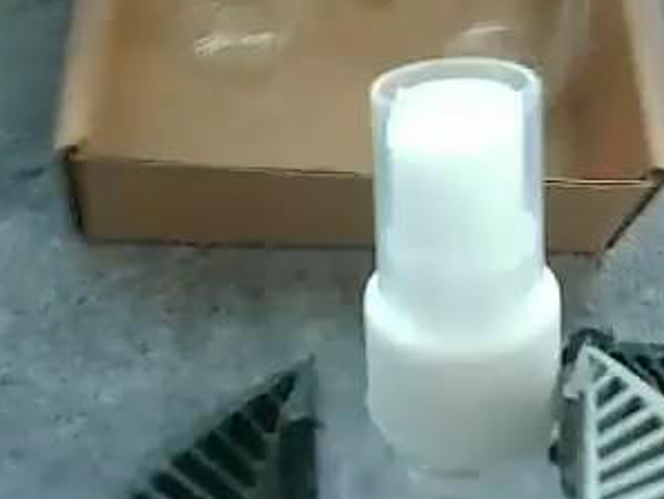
> What's the camera's distance to the cardboard box at (330, 203), in centimeters?
24.5 cm
> Find the difference in distance from the camera, the surface at (186, 411) versus the surface at (502, 344). Use centimeters.
10.9 cm
> what depth is the surface at (373, 252) at
Use centimeters.
25.5 cm
> What's nearer the camera in this picture, the surface at (88, 419) or the surface at (197, 3)?
the surface at (88, 419)
> At what distance from the camera does the surface at (633, 297) appear, in centimeters?
25.2 cm
> Give me the depth of the surface at (210, 130). Use centimeters.
26.6 cm
> Report the point-to-point distance between the surface at (197, 3) and the cardboard box at (330, 203). Use centimeters.
8.0 cm
